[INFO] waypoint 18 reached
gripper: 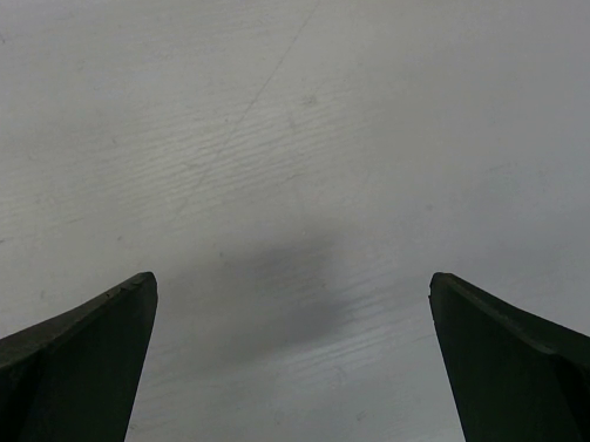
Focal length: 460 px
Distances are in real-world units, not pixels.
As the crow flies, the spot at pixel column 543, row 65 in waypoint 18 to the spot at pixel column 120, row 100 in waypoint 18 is 7.9in.
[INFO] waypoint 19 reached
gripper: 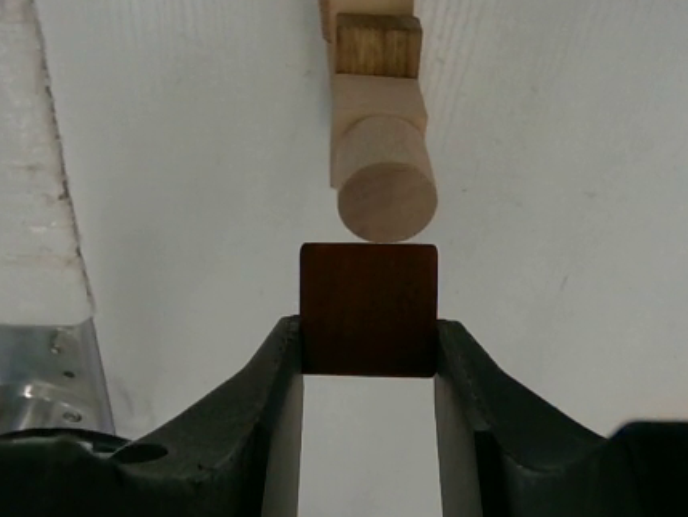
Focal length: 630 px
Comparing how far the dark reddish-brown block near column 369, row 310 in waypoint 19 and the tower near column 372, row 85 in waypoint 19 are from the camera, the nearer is the dark reddish-brown block.
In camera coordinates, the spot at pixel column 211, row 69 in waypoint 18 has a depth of 8.0in.
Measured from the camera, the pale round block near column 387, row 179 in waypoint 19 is 7.0in away.
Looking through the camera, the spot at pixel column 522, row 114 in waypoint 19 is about 11.6in away.
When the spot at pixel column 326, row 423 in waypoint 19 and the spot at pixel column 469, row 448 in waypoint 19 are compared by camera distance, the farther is the spot at pixel column 326, row 423 in waypoint 19.
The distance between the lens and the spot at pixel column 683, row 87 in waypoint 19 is 11.2in.
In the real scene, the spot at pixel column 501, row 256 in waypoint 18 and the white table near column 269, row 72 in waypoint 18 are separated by 5.5in, point to point.
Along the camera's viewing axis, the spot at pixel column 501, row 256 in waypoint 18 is 8.7in out.
